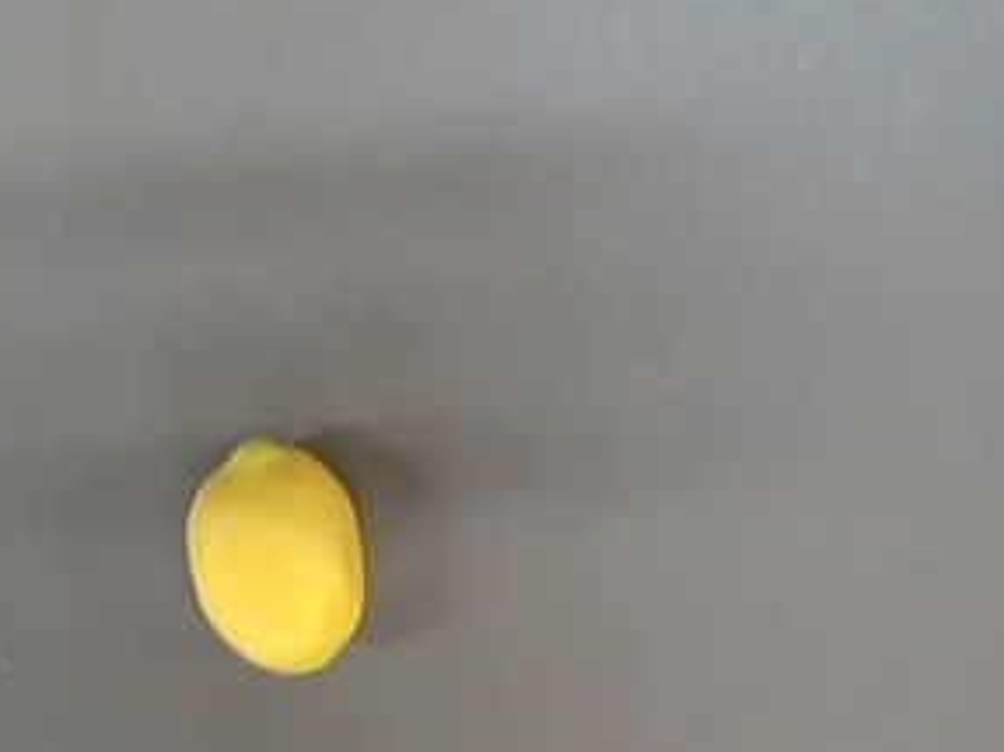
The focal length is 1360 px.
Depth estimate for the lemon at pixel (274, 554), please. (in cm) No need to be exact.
48 centimetres
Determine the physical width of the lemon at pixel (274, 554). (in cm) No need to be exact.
7 centimetres
